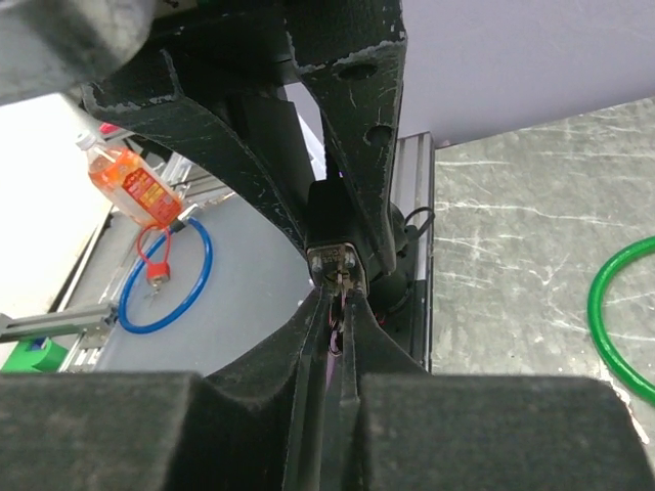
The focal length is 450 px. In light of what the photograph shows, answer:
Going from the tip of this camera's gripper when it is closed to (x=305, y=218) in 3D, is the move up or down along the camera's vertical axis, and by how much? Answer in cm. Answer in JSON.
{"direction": "up", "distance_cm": 2.7}

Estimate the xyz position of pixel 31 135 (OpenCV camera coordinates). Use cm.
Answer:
(-159.8, -59.5, 247.9)

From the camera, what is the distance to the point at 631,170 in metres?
0.476

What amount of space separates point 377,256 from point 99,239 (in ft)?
9.393

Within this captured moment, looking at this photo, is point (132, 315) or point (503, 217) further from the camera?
point (132, 315)

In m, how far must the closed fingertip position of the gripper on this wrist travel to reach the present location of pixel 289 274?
0.467

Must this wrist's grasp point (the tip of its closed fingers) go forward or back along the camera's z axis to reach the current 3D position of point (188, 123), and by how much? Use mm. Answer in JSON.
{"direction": "back", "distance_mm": 47}

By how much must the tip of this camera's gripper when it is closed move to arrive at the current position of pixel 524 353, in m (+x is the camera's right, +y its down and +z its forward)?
(0.181, 0.083, 0.255)

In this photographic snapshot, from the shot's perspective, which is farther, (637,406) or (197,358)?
(197,358)

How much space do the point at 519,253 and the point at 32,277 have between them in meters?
2.495

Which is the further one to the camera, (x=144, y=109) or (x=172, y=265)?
(x=172, y=265)

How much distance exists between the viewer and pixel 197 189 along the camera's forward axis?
2.962 feet

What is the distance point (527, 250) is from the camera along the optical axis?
472 millimetres

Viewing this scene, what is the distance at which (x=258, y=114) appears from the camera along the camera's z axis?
13.0cm

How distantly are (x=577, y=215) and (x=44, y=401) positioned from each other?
53.0 cm

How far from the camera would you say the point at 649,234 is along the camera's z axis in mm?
420

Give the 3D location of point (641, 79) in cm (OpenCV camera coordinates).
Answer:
(40.5, -21.5, 54.3)

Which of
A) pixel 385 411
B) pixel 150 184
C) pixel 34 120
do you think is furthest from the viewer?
pixel 34 120

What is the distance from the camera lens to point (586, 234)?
451 mm

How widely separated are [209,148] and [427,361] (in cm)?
38.0

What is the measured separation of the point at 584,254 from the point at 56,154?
285.4 centimetres

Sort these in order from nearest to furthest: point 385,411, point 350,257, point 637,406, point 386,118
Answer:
point 385,411 < point 386,118 < point 350,257 < point 637,406

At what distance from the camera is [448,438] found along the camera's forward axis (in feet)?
0.099

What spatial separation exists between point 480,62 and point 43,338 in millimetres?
833

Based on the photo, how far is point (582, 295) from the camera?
413 mm

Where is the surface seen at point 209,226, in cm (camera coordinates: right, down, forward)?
(-20.4, -3.3, 78.3)

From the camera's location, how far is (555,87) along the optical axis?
1.886 ft
